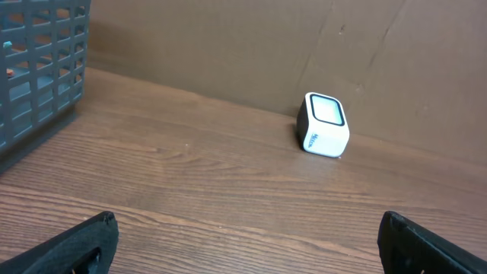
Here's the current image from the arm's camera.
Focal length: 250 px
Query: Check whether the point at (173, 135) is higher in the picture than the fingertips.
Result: Yes.
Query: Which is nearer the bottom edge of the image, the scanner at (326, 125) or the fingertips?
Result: The fingertips.
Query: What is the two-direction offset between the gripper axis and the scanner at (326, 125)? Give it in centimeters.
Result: Right: 16.2 cm, down: 12.0 cm.
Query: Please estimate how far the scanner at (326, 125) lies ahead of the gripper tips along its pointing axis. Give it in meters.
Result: Around 0.375 m.
